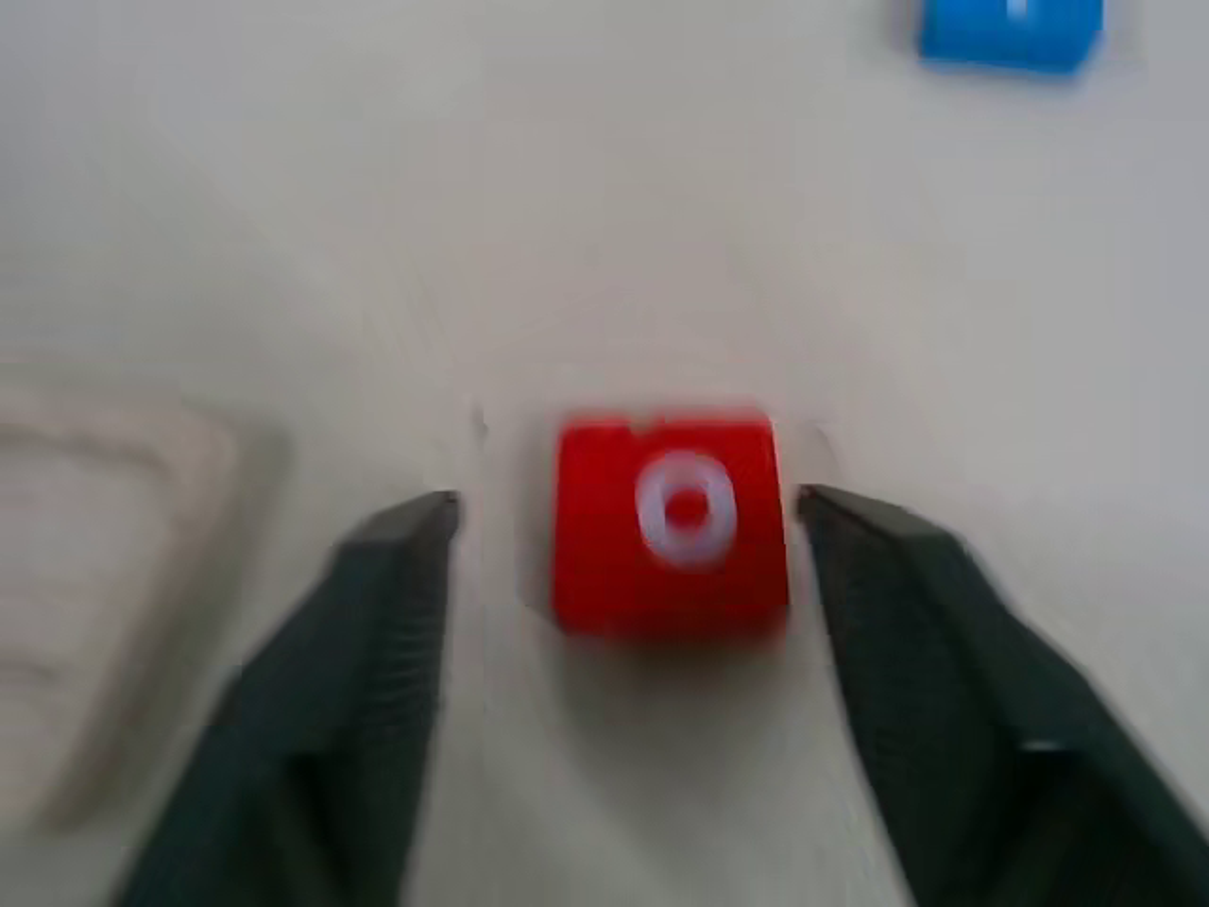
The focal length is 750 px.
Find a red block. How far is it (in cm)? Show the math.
Location: (669, 528)
Opposite edges: (556, 527), (783, 527)
Size in the image = 783 - 556 = 227 px
Actual size ≈ 3.4 cm
Depth = focal length * actual size / size in the image = 750 * 3.4 / 227 = 11.2 cm
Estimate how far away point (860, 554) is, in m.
0.09
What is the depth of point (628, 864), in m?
0.10
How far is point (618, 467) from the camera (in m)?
0.12
